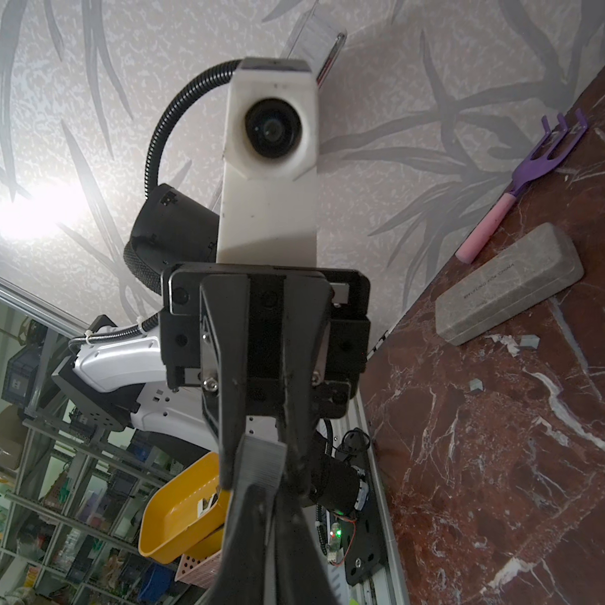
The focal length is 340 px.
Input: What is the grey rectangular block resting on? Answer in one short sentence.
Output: The grey block is resting on a reddish-brown marbled surface.
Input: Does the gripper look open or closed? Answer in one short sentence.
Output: The gripper looks closed or nearly closed, with its fingers close together.
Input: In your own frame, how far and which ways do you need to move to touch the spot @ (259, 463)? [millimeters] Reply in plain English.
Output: I can touch the spot @ (259, 463) with my fingertips by moving 1 mm to the left, 14 mm up and 0 mm back.
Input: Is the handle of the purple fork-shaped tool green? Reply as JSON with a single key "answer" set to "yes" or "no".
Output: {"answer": "no"}
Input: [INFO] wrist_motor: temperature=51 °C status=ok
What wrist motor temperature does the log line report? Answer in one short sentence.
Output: The log line reports a wrist motor temperature of 51 °C.
